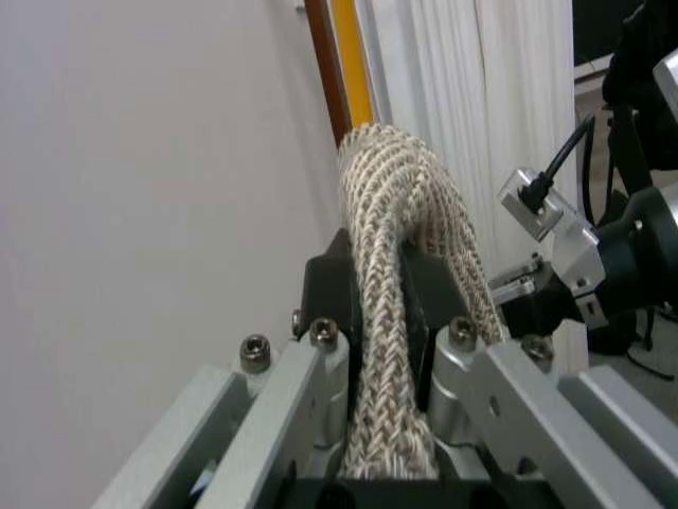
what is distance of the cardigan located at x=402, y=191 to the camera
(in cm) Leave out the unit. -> 12.6
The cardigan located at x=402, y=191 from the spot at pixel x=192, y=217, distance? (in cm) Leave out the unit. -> 56.1
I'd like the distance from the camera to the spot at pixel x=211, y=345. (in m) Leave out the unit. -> 0.629
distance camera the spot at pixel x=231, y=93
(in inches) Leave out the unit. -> 26.9
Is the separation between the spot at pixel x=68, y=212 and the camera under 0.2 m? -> no
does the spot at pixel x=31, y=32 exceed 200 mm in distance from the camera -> yes
